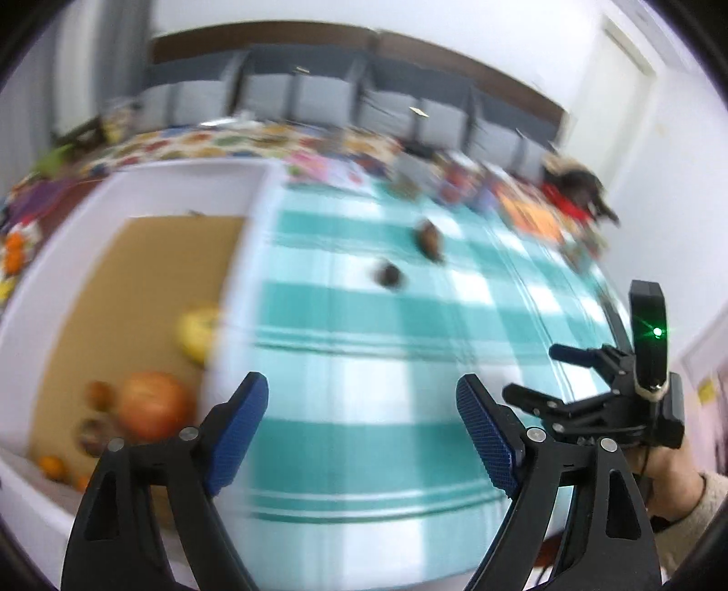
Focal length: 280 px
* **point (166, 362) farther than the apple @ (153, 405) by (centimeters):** 7.9
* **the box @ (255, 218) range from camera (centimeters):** 26.3
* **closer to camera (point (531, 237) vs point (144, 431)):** point (144, 431)
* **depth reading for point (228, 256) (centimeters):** 35.3
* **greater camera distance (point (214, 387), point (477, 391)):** point (214, 387)
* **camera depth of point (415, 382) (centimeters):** 29.1
